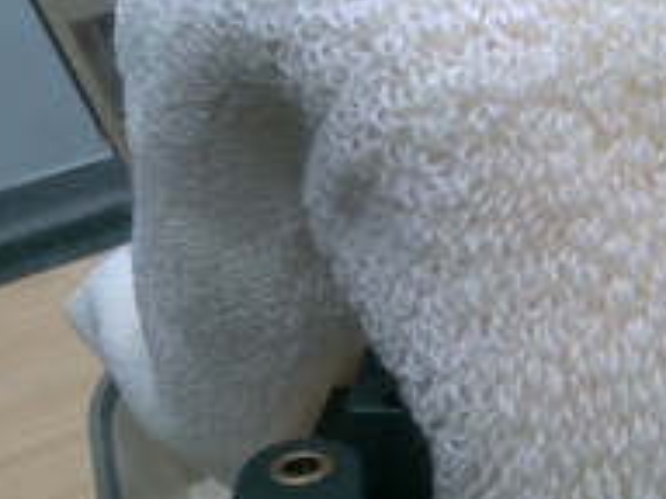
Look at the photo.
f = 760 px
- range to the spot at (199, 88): 8.7 centimetres
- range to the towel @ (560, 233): 6.7 centimetres
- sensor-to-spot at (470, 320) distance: 7.1 centimetres
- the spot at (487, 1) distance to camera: 6.9 centimetres
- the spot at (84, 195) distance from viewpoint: 154.7 centimetres
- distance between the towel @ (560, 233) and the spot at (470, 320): 1.2 centimetres
